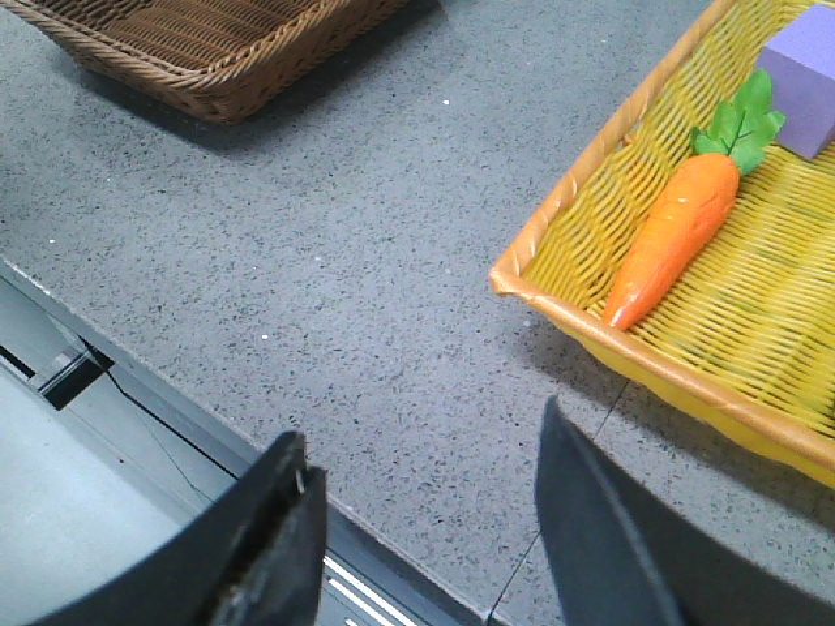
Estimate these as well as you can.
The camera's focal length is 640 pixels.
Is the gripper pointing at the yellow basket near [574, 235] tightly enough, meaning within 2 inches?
No.
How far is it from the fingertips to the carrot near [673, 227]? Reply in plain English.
Measured at the fingertips, my distance to the carrot near [673, 227] is 11.1 inches.
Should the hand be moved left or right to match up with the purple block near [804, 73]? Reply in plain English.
To grasp the purple block near [804, 73], the jaws have to slide right.
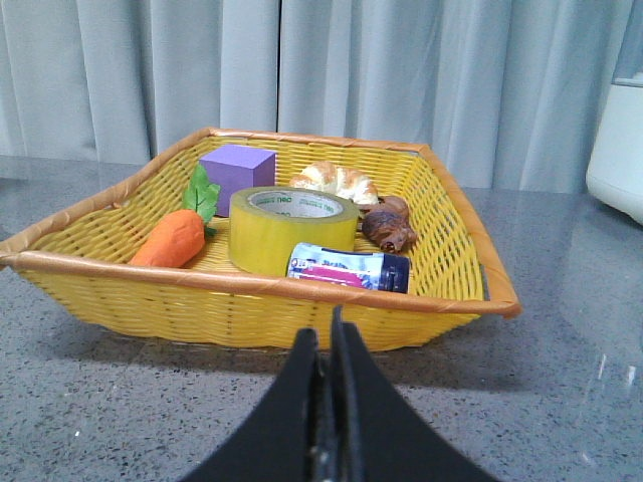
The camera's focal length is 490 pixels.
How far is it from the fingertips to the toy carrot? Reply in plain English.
Measured at the fingertips, my distance to the toy carrot is 11.7 inches.
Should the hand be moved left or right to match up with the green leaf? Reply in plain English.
To grasp the green leaf, the jaws have to slide left.
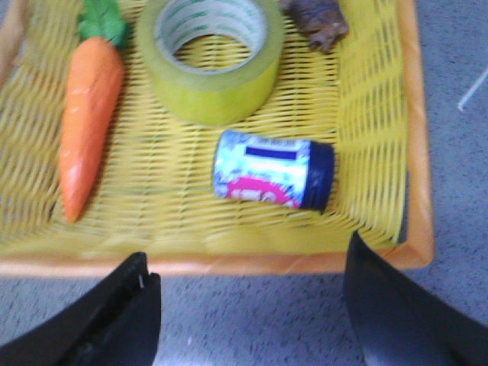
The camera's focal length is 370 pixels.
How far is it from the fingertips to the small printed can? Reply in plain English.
Measured at the fingertips, my distance to the small printed can is 5.2 inches.
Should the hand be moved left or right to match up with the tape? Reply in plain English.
To grasp the tape, the jaws have to slide left.
